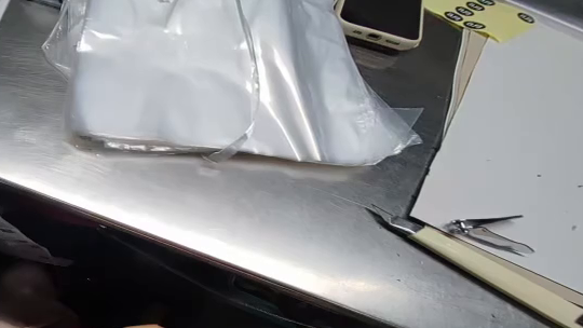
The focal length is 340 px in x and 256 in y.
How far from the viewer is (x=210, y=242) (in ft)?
0.61

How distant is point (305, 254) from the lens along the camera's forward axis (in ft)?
0.70

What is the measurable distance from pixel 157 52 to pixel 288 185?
150 mm

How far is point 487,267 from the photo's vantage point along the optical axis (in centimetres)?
26.0

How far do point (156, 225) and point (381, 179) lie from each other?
163 millimetres

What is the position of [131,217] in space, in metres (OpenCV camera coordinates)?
(-0.078, 0.034, 0.172)

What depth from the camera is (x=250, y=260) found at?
0.626 feet

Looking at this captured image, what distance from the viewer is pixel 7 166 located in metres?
0.15

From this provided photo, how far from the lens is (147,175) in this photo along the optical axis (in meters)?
0.20

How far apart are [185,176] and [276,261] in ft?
0.28

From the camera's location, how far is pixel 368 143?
0.28m

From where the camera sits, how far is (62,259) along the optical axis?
17.82 inches

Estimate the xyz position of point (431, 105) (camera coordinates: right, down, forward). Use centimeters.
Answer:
(9.5, -5.4, 36.7)

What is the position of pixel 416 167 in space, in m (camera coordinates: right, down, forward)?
(0.077, 0.007, 0.308)

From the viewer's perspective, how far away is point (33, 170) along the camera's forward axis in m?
0.16

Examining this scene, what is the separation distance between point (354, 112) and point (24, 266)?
0.46 meters
